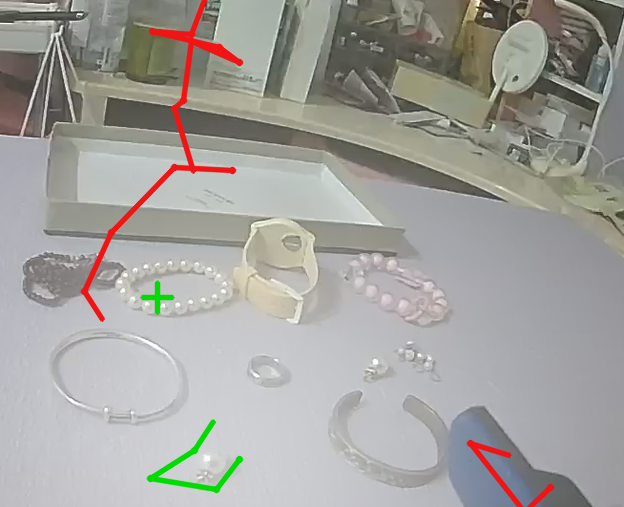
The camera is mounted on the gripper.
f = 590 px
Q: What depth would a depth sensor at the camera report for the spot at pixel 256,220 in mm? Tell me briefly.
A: Maybe 445 millimetres.
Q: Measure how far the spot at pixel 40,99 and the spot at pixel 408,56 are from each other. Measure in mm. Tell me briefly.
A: About 837 millimetres, straight-line.
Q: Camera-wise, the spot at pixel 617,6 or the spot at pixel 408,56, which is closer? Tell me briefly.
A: The spot at pixel 617,6, I think.
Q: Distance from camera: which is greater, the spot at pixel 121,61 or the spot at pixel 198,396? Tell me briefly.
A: The farther one is the spot at pixel 121,61.
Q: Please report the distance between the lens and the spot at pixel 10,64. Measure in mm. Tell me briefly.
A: Looks like 934 millimetres.
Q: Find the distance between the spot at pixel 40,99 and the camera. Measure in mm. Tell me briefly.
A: 776 millimetres, roughly.
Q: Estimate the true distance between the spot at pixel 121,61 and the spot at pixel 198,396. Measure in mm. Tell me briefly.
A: 753 millimetres or so.
